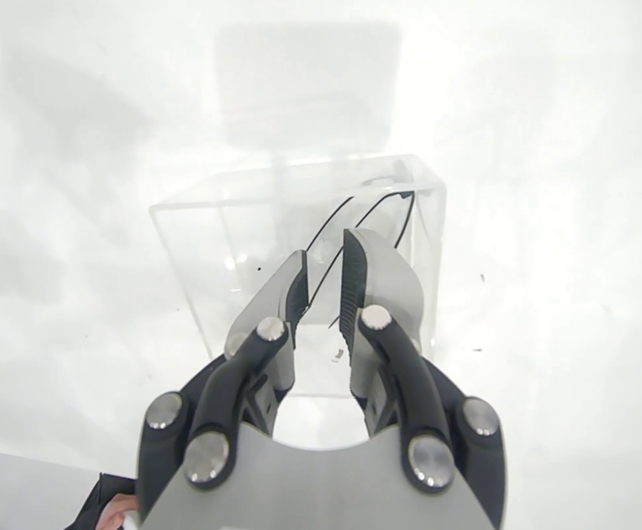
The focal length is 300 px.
> what is distance of point <0, 461> to the camera
Measure in centimeters. Return JSON.
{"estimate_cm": 189.1}
> Find the distance between point <421, 120> and the camera. Measure in centimeters. Return JSON.
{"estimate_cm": 10.8}
> Tell me the distance from the viewpoint to point <54, 204>. Measure in centimeters. Return JSON.
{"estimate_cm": 14.9}
> Let me know the depth of point <118, 155>. Measure in centimeters. Return JSON.
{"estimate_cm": 13.1}
> For this photo, is point <137, 298> or point <390, 93> closer to the camera? Return JSON.
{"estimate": "point <390, 93>"}
> Report the depth value at point <159, 13>. Measure in centimeters. Return JSON.
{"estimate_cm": 10.1}
